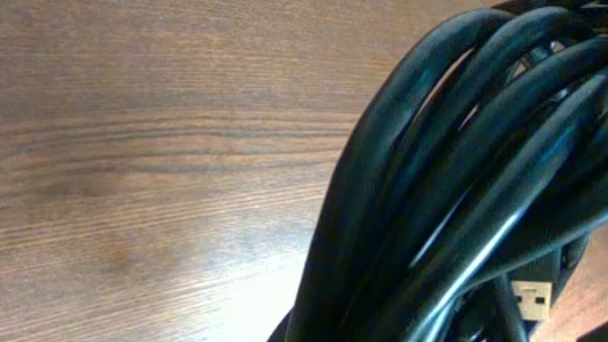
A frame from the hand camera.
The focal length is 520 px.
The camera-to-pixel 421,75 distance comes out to 8 centimetres.
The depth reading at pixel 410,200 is 8 centimetres.
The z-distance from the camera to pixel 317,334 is 7 centimetres.
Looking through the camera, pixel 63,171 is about 26 centimetres away.
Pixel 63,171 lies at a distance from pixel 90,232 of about 3 centimetres.
